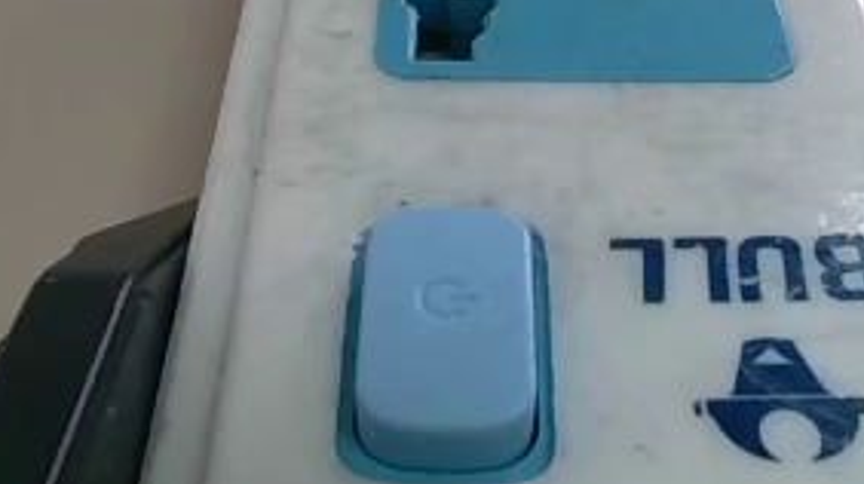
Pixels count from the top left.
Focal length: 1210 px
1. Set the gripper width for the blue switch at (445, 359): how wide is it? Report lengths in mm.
12 mm
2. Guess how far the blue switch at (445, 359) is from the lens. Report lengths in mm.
72 mm
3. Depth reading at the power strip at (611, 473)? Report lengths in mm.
70 mm
